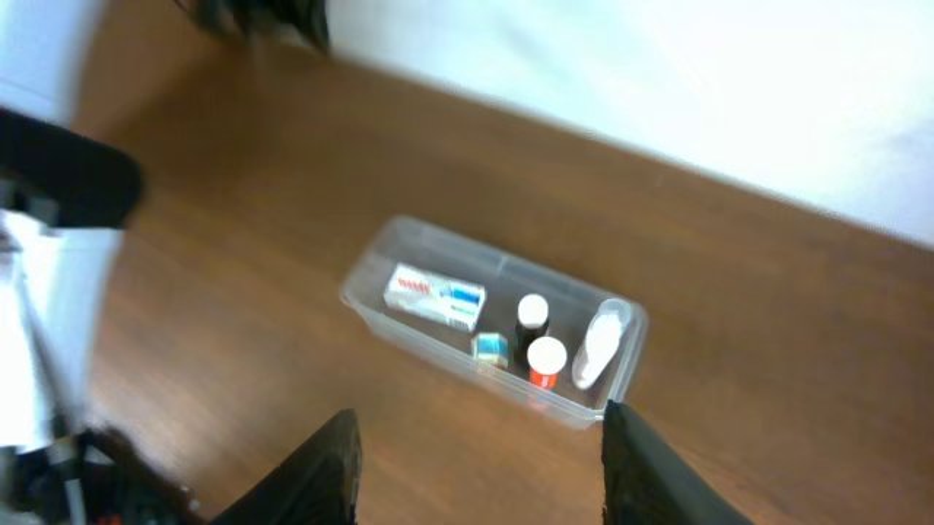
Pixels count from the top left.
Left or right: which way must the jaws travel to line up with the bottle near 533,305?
Right.
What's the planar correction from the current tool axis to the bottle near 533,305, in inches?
2.7 inches to the right, 6.8 inches down.
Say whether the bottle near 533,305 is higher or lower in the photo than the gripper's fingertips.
Higher.
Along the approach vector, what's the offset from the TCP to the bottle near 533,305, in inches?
13.9 inches.
